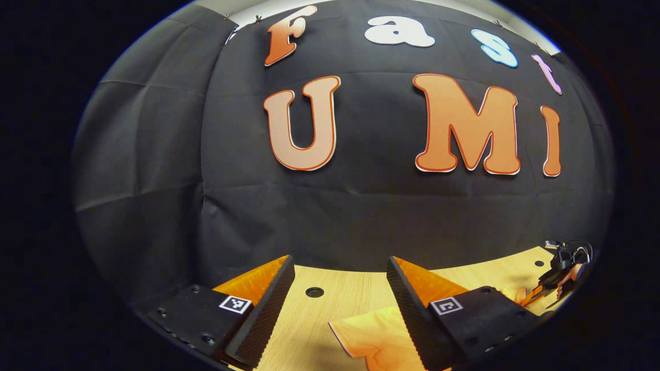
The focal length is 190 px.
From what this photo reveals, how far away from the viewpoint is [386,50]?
1.321 ft

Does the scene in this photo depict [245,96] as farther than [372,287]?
Yes

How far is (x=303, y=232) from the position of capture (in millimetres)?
597

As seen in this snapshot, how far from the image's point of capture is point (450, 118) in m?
0.383

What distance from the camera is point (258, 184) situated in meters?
0.593

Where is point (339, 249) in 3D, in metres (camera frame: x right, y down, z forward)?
(0.028, 0.243, 0.572)

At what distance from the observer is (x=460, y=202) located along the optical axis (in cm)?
43.3

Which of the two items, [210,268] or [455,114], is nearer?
[455,114]

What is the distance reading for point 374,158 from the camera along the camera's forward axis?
48.1 centimetres

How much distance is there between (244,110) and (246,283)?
663 mm

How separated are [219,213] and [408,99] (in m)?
0.748

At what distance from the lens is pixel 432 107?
396mm

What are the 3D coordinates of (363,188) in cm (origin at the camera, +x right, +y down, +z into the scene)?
(9.4, 1.0, 50.6)

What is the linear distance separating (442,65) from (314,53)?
42.8cm

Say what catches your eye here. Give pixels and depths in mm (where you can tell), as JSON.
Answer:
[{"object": "sleeve", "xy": [376, 338]}, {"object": "table", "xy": [342, 299], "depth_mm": 430}]

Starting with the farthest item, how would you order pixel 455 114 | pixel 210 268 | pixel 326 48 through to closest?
pixel 210 268, pixel 326 48, pixel 455 114

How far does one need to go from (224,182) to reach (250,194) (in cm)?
11.2

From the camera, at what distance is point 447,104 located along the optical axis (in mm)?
376
